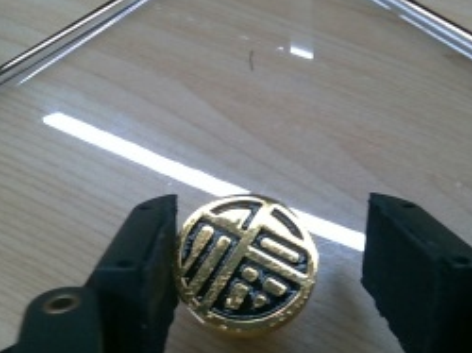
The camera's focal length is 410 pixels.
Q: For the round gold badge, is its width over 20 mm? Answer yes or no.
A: yes
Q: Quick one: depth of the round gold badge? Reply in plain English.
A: Close to 90 mm.
